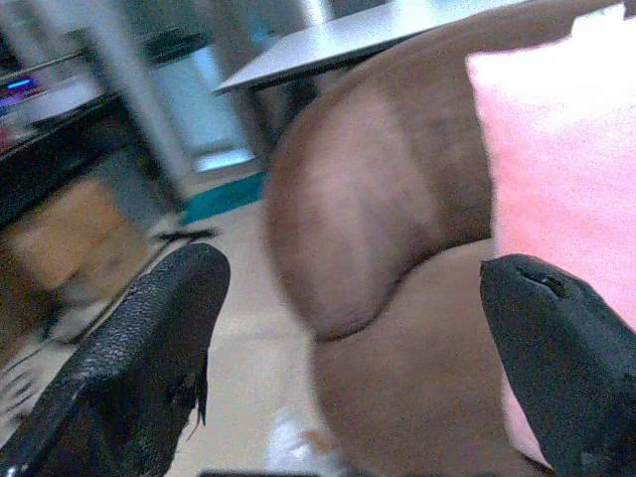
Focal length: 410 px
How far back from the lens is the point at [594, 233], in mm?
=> The camera is 302 millimetres from the point at [594, 233].
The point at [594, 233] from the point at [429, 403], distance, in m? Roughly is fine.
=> About 0.32 metres apart.
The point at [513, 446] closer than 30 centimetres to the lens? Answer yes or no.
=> no
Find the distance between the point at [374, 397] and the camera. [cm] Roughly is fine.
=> The depth is 57 centimetres.
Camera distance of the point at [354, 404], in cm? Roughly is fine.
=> Somewhere near 58 centimetres.
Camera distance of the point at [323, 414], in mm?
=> Close to 601 millimetres.
